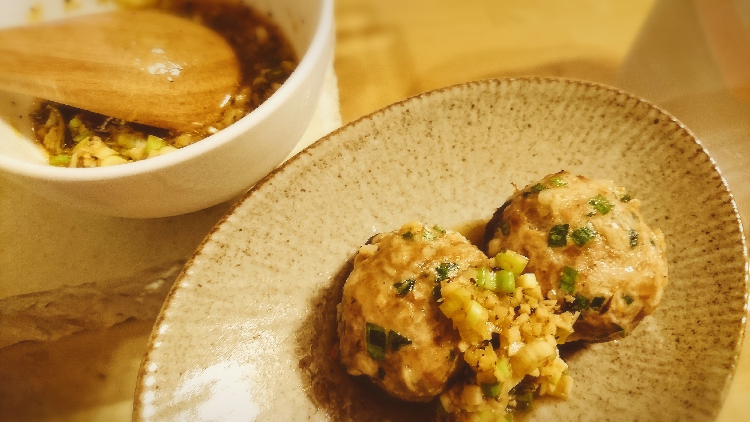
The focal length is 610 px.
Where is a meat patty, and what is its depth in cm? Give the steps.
Location: (586, 251)
Endpoints: (515, 192), (653, 310)
Size in pixels = √((653 - 515)² + (310 - 192)²) = 182 px
Actual size ≈ 5.3 cm
Depth = focal length · actual size / size in pixels = 610 · 5.3 / 182 = 17.8 cm
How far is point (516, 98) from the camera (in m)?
0.22
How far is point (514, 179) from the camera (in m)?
0.22
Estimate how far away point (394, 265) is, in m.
0.17
